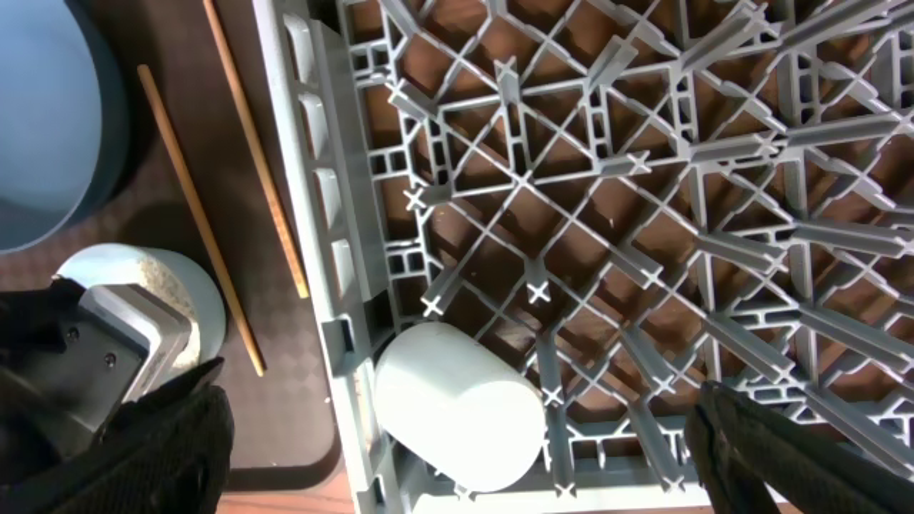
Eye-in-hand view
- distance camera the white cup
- about 0.214 m
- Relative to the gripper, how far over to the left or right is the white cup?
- 0.002 m to the right
